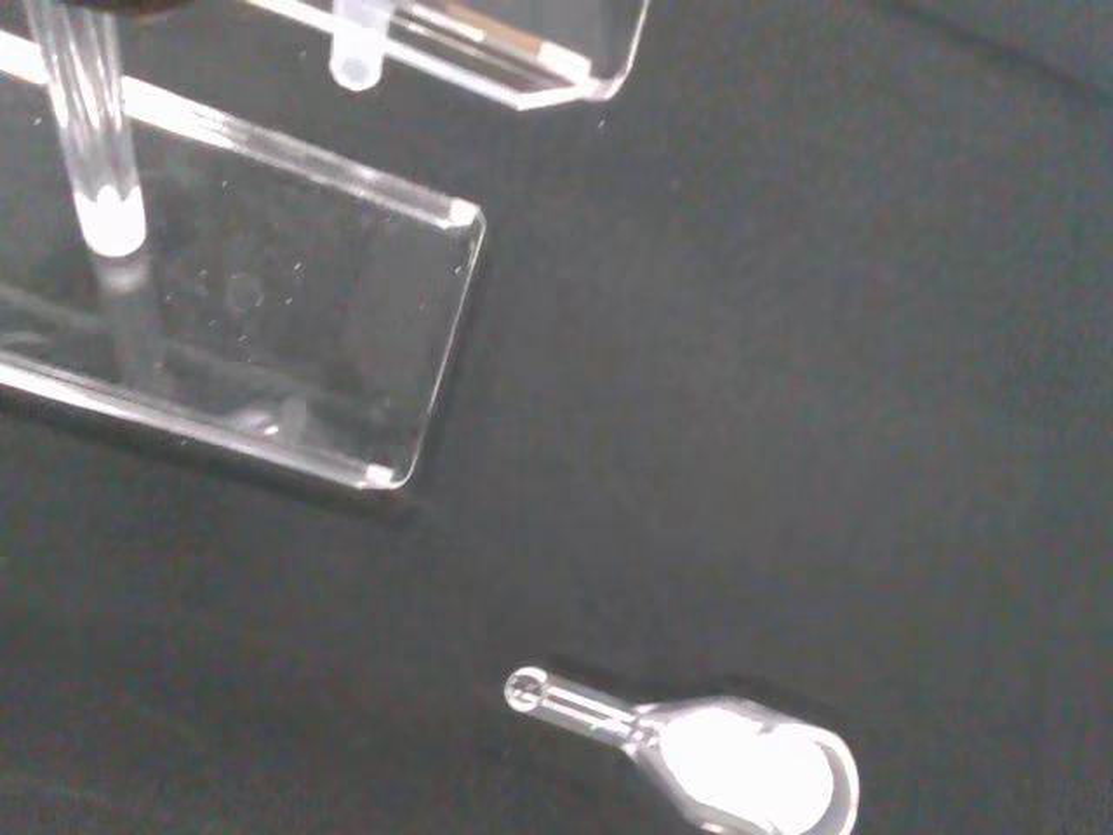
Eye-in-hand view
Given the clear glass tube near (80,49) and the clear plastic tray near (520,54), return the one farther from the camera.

The clear glass tube, I'd say.

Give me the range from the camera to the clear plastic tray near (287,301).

32.0 centimeters from the camera.

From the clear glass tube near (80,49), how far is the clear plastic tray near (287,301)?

approx 10.5 centimeters

